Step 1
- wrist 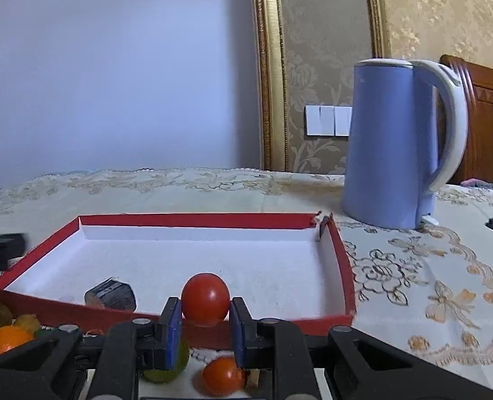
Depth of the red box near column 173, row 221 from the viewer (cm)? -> 40.6 cm
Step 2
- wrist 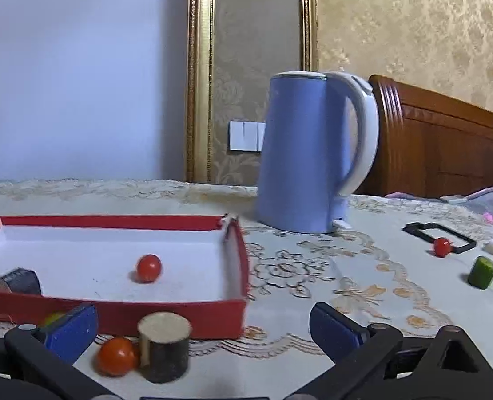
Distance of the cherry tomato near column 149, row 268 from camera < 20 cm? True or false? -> false
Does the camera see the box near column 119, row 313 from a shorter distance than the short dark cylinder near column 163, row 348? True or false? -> false
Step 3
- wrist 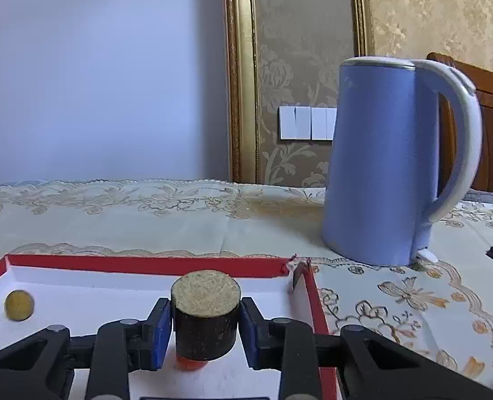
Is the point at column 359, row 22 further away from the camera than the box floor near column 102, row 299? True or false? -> true
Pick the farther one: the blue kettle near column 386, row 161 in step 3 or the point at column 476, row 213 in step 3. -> the point at column 476, row 213 in step 3
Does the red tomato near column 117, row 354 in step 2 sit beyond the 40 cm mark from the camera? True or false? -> false
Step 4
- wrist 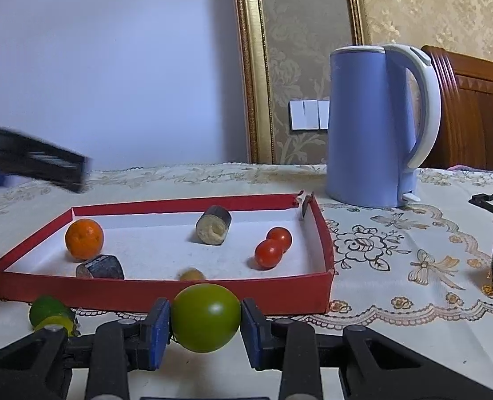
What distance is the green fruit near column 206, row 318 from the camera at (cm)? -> 12.6 cm
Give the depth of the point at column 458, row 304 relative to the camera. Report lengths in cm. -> 22.8 cm
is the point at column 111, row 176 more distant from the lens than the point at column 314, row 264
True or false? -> true
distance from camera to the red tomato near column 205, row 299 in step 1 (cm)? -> 13.6 cm
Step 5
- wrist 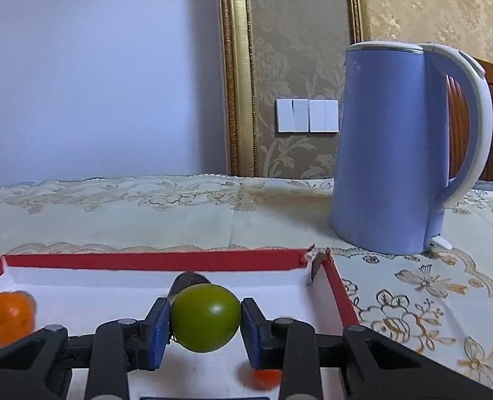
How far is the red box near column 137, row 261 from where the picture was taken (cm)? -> 28.6 cm
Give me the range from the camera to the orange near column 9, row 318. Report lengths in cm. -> 18.7 cm
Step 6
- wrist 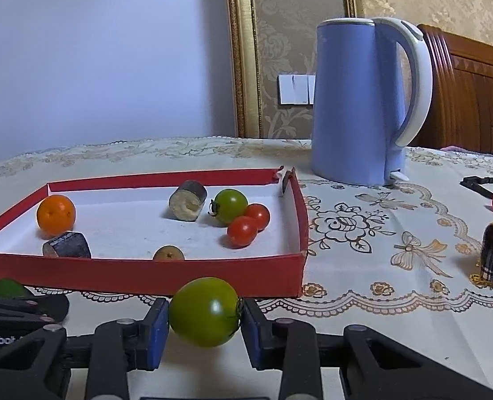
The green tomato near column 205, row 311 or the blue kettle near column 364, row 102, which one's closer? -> the green tomato
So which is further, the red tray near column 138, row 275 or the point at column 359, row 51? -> the point at column 359, row 51
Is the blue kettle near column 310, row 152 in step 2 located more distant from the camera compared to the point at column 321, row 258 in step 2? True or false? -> true
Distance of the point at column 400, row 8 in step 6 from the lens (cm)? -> 92.6 cm
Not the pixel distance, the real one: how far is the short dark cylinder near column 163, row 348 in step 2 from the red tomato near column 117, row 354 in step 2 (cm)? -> 3.2 cm
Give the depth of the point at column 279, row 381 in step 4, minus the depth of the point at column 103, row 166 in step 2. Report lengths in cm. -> -86.0 cm
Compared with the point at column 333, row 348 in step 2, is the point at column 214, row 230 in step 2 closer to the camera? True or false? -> false
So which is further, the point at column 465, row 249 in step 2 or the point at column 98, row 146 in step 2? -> the point at column 98, row 146 in step 2
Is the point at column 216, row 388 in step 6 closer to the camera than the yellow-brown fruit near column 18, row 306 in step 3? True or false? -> true
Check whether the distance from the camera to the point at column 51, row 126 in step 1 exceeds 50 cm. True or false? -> true
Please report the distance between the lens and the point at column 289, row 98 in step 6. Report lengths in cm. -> 97.2 cm
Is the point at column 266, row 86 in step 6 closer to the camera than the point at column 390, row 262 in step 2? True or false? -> false
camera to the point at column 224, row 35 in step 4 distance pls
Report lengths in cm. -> 100.8 cm
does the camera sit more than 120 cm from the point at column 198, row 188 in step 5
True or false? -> false
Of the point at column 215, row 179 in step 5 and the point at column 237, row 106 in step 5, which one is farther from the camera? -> the point at column 237, row 106 in step 5
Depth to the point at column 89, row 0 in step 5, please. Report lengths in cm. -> 78.1 cm
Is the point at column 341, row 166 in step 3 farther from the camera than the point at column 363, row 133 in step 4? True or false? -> false
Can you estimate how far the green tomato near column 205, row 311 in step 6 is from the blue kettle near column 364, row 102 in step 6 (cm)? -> 38.1 cm
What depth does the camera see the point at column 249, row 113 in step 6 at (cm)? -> 97.3 cm
